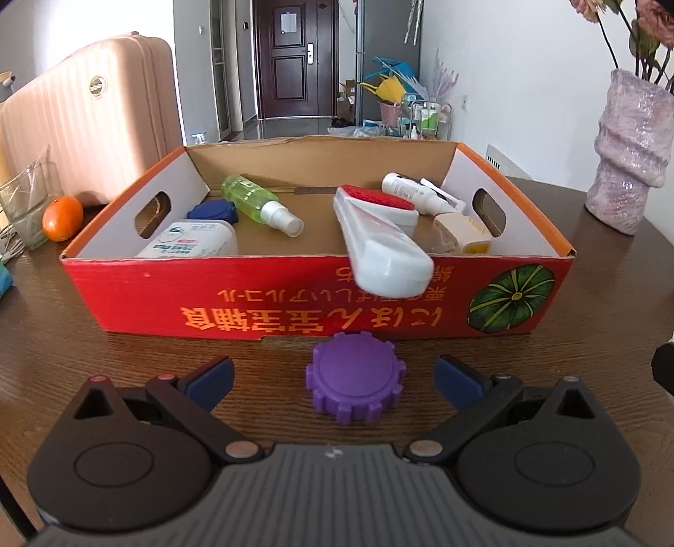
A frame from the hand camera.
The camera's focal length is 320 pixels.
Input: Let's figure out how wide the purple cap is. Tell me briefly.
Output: The width across the purple cap works out to 5.1 cm.
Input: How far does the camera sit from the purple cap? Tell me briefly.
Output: From the viewpoint of this photo, the purple cap is 15.6 cm away.
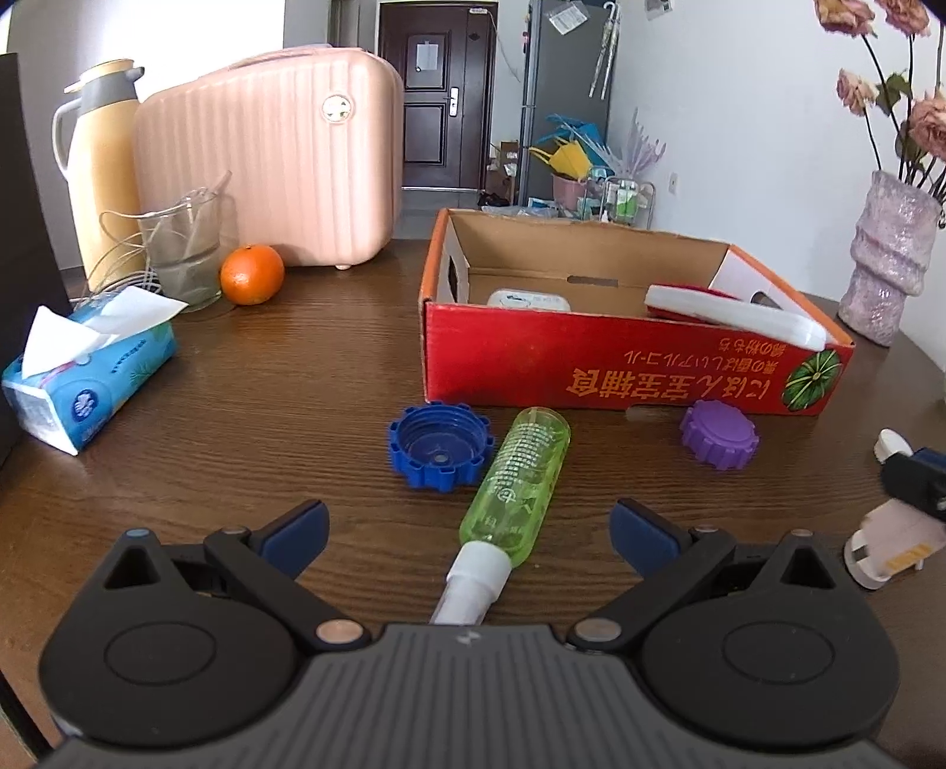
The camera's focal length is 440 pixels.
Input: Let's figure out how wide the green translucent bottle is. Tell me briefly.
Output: The width across the green translucent bottle works out to 3.0 cm.
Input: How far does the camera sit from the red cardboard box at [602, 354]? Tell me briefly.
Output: From the viewpoint of this photo, the red cardboard box at [602, 354] is 24.6 cm away.
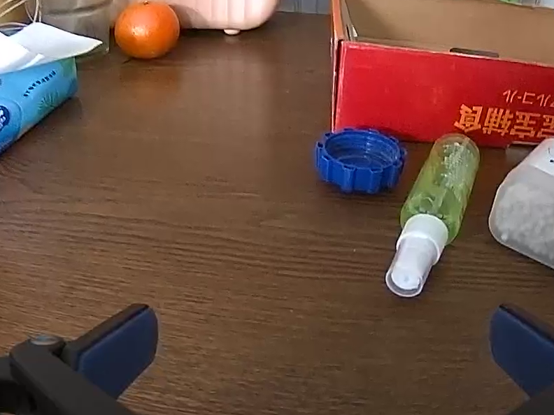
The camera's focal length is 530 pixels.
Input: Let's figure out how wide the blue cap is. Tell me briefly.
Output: The width across the blue cap works out to 5.3 cm.
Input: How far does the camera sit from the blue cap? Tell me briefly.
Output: From the viewpoint of this photo, the blue cap is 32.2 cm away.
